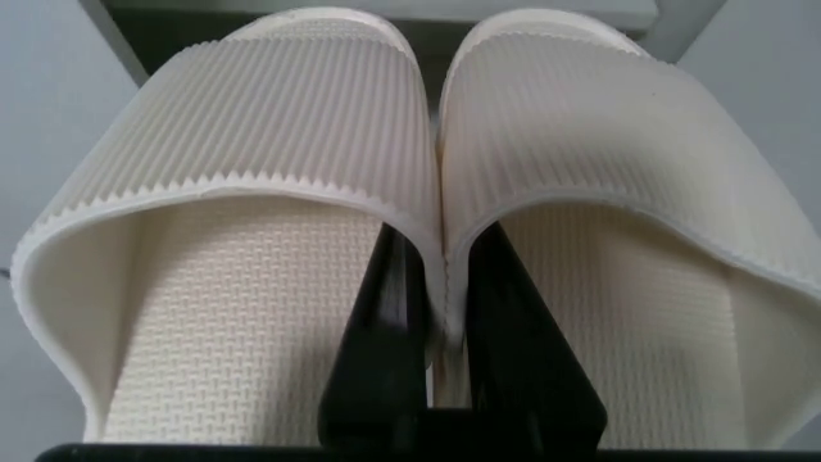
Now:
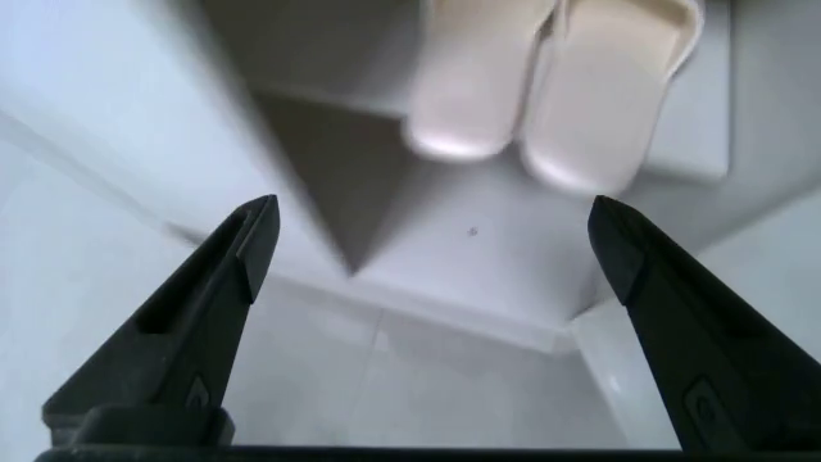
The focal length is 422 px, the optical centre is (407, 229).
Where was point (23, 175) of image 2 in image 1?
out of view
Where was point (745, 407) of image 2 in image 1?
on the gripper
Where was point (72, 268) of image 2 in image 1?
out of view
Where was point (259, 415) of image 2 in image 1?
out of view
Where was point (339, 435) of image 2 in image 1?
out of view
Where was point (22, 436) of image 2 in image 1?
out of view
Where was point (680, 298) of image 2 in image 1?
on the gripper
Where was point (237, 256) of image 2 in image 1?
on the gripper
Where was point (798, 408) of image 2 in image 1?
on the gripper
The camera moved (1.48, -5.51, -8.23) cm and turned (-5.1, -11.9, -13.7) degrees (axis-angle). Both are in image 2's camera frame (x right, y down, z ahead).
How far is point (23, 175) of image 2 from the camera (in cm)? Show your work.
Match in image 1: out of view, so can't triangulate
Depth: about 74.9 cm
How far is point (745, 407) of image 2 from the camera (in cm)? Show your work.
Match in image 1: it moves with the camera, so can't triangulate
Depth: about 7.0 cm
